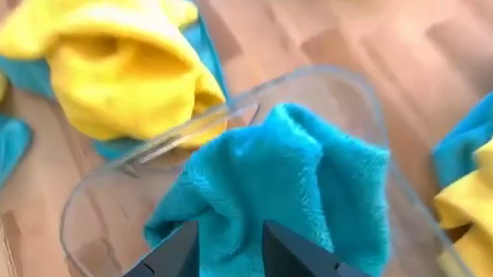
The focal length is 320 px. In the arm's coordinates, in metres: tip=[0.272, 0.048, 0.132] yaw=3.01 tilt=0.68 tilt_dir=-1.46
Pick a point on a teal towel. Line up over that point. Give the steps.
Teal towel: at (279, 189)
Going straight down, the gripper lands at: (249, 252)
Error right in the image ≈ 0.018 m
Error up in the image ≈ 0.031 m
Image right, in the arm's axes = (cos(yaw), sin(yaw)) = (cos(3.01), sin(3.01)) = (-0.991, 0.131)
Image up, in the arm's axes = (-sin(yaw), cos(yaw)) = (-0.131, -0.991)
Move = error right · image right + error up · image up = 0.018 · (-0.991, 0.131) + 0.031 · (-0.131, -0.991) = (-0.022, -0.028) m
Target = tip + move = (0.272, 0.048) + (-0.022, -0.028) = (0.250, 0.020) m
Distance to move = √((-0.022)² + (-0.028)²) = 0.036 m
Lined up already (within 0.02 m)? 0.036 ≥ 0.02, so no
